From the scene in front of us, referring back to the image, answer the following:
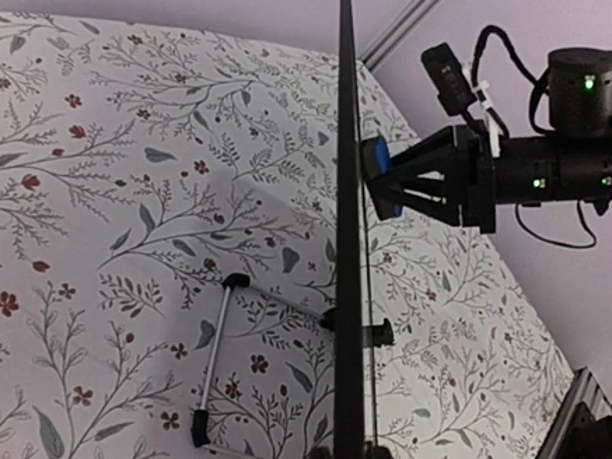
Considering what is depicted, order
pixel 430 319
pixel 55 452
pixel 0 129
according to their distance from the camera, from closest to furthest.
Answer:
pixel 55 452 < pixel 0 129 < pixel 430 319

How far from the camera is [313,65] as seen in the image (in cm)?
73.9

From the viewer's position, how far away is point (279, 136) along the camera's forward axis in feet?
1.868

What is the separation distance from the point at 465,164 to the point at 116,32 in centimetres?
41.1

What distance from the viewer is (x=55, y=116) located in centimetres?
38.1

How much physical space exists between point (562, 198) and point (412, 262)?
10.15 inches

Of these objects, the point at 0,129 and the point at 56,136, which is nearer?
the point at 0,129

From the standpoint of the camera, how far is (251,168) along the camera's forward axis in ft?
1.656

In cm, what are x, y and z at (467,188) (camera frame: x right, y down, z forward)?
(12.7, -3.3, 36.2)

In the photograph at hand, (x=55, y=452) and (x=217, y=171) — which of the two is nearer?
(x=55, y=452)

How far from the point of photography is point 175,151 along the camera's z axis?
45.1cm

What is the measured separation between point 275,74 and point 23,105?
14.59 inches

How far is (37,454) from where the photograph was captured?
23.6cm

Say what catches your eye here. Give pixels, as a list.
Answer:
- thin wire stand (216, 347)

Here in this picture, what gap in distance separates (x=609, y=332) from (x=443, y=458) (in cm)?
48.9

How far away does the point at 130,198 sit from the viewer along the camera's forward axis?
388 mm

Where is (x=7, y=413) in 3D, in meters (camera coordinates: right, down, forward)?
(-0.183, 0.111, 0.239)

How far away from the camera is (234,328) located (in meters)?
0.379
